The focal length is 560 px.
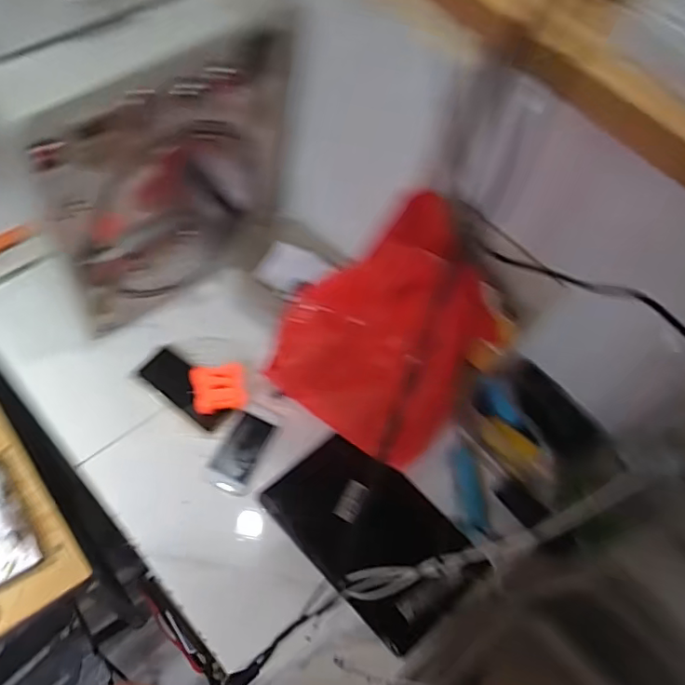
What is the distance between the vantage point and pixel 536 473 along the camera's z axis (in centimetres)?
78.5

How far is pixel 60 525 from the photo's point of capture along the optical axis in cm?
73.8

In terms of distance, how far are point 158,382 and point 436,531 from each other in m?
0.443

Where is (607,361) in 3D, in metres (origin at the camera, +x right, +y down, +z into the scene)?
(0.303, 0.036, 0.735)

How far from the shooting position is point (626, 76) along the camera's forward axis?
0.340m

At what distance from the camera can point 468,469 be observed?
79.4cm

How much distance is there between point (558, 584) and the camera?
75.9 cm

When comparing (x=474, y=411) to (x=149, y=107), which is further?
(x=474, y=411)

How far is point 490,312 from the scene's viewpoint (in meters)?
0.731

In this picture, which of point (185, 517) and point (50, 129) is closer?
point (50, 129)

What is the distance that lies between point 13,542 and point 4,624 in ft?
0.374

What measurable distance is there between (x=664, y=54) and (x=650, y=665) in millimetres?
720

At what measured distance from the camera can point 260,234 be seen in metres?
0.927

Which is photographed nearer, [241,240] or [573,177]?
[573,177]

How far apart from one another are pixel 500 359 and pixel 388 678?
441mm

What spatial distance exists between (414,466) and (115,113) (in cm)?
55.6

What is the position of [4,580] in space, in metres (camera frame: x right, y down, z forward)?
(-0.482, 0.336, 0.673)

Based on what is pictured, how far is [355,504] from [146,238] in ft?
1.500

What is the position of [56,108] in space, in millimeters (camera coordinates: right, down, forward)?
(-277, -217, 543)

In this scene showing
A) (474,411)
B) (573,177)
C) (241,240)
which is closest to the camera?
(573,177)

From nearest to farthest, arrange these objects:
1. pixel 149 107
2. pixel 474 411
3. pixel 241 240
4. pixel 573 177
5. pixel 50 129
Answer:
pixel 50 129 < pixel 149 107 < pixel 573 177 < pixel 474 411 < pixel 241 240

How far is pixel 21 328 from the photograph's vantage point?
80.8cm

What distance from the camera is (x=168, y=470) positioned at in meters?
0.734
